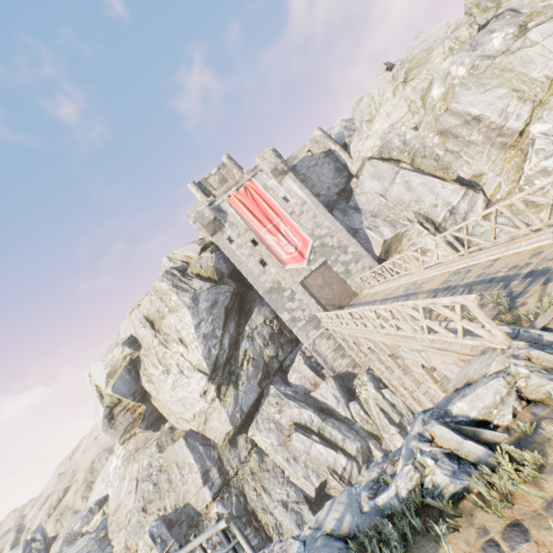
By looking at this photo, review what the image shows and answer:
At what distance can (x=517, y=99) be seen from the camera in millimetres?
17047

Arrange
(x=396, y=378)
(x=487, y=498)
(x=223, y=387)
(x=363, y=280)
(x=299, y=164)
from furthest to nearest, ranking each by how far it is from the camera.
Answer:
(x=299, y=164) > (x=363, y=280) > (x=223, y=387) > (x=396, y=378) > (x=487, y=498)

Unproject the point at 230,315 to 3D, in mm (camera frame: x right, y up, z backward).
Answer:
(-3986, -3390, -23844)

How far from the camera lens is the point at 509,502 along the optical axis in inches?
112

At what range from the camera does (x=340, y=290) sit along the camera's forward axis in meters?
23.0

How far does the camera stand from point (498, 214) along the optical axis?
19406 millimetres

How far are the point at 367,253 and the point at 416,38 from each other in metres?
21.5

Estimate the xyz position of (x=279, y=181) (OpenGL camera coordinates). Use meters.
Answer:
(0.27, 8.31, -24.28)

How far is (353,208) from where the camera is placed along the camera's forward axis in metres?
25.8

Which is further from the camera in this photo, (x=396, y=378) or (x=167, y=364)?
(x=167, y=364)

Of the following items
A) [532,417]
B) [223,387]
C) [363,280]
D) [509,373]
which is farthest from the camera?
[363,280]

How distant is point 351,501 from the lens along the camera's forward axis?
14.3 ft

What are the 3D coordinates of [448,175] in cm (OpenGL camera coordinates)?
(1347, 791, -2172)

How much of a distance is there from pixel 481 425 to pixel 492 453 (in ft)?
2.13

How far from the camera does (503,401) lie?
386 centimetres

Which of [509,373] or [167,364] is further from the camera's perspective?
[167,364]

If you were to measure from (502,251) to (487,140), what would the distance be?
15.7 m

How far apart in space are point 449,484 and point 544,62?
23391 mm

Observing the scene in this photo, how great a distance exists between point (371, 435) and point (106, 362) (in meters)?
23.4

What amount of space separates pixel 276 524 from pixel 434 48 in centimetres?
3756

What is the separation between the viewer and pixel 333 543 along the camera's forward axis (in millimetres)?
4012

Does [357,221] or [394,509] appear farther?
[357,221]

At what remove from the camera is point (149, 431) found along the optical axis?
2478 centimetres
